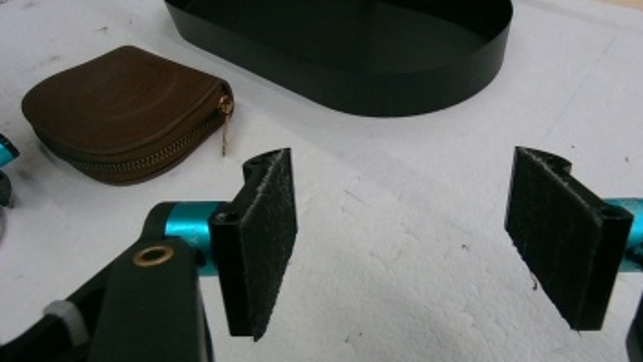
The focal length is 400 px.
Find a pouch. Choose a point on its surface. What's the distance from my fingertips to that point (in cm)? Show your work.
Where the fingertips would meet: pixel (401, 222), depth ≈ 11.2 cm
Pouch: pixel (121, 108), depth ≈ 21.7 cm
Ahead = object depth - fingertip depth = 21.7 - 11.2 = 10.5 cm
Right of the fingertips ≈ -14.6 cm
Down from the fingertips ≈ -5.6 cm
Straight-line distance = √(ahead² + right² + down²) = √(10.5² + (-14.6)² + (-5.6)²) = 18.8 cm
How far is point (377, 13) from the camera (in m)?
0.32
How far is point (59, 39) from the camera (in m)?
0.34
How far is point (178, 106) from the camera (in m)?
0.22
